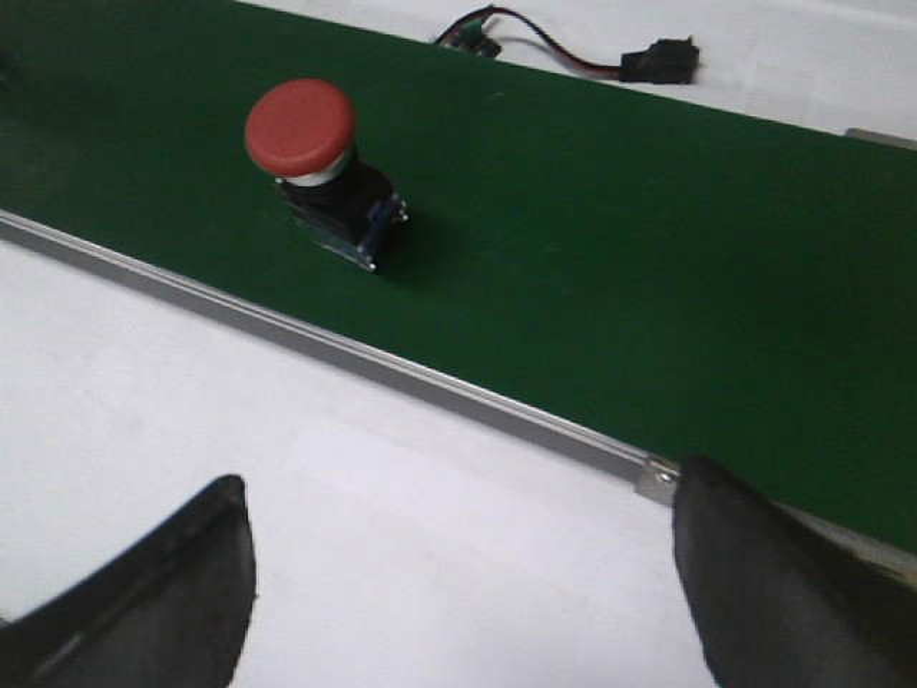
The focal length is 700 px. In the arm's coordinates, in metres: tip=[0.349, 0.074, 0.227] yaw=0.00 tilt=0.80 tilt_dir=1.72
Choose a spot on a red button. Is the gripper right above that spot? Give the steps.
Red button: pixel (301, 125)
Going straight down, the gripper lands at: (545, 599)
Error right in the picture ≈ -0.063 m
Error up in the picture ≈ 0.141 m
Picture right, in the arm's axes = (cos(yaw), sin(yaw)) = (cos(0.00), sin(0.00)) = (1.000, 0.000)
Picture up, in the arm's axes = (-sin(yaw), cos(yaw)) = (0.000, 1.000)
Move = error right * picture right + error up * picture up = -0.063 * (1.000, 0.000) + 0.141 * (0.000, 1.000) = (-0.063, 0.141) m
New position = tip + move = (0.349, 0.074) + (-0.063, 0.141) = (0.286, 0.215) m
Distance to move = sqrt((-0.063)^2 + 0.141^2) = 0.154 m
Lined up (within 0.02 m)? 0.154 >= 0.02, so no
